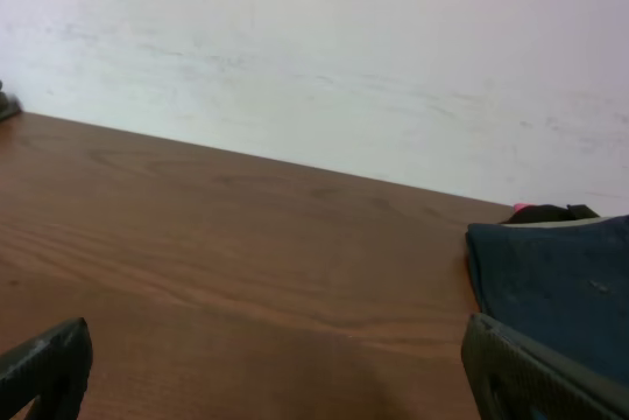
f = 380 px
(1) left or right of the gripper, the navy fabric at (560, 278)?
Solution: right
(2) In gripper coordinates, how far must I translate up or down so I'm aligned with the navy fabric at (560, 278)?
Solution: 16.6 cm down
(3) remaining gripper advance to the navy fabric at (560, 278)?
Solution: around 26.9 cm
